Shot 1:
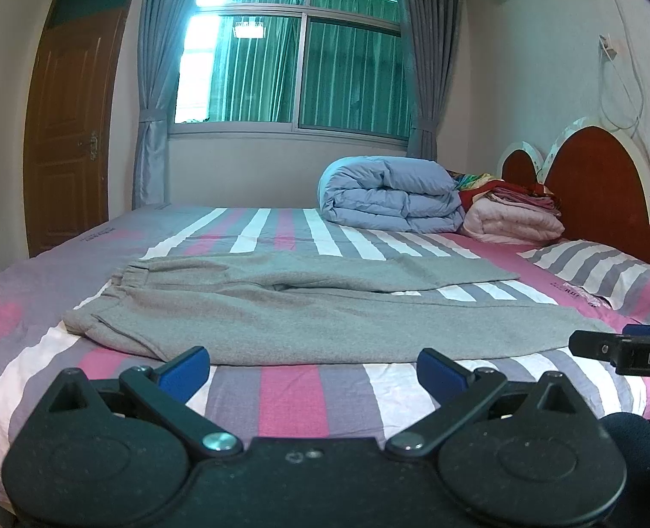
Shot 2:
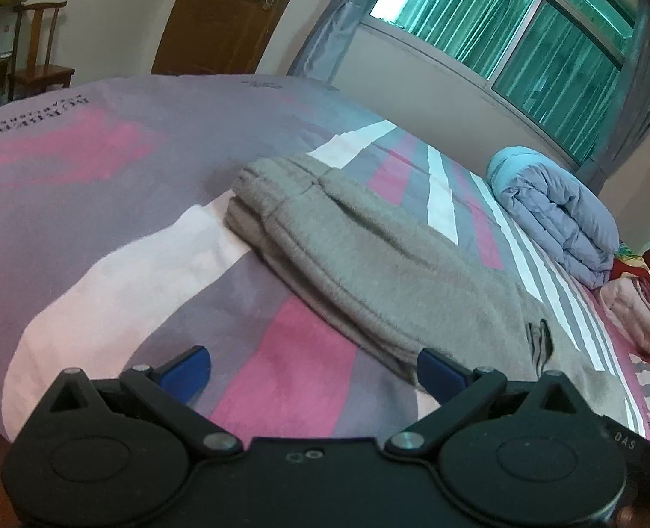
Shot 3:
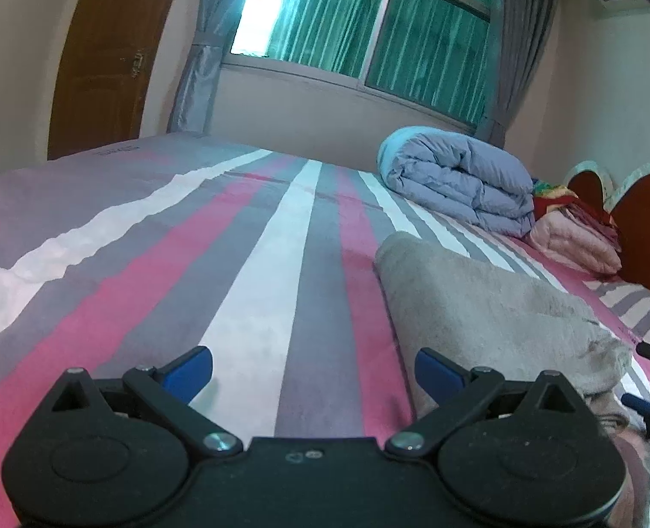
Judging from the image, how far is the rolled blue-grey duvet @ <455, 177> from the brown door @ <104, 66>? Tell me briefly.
That's roughly 201.3cm.
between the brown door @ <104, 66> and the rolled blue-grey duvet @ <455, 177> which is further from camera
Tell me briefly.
The brown door is further.
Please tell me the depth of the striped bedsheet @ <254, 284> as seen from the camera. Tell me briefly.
Maybe 26.8cm.
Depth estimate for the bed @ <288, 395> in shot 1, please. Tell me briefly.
About 25.3cm.
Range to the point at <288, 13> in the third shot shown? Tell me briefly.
It's about 149.8cm away.
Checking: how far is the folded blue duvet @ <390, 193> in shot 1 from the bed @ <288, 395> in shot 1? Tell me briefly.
The distance is about 96.4cm.
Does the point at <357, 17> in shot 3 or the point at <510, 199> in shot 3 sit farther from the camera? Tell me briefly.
The point at <357, 17> in shot 3 is further away.
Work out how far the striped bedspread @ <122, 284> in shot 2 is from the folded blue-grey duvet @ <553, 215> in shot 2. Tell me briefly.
I get 108.7cm.
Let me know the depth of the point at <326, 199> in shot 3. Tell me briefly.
Somewhere near 62.0cm.
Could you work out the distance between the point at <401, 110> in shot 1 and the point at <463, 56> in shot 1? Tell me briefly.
I'd say 68.2cm.
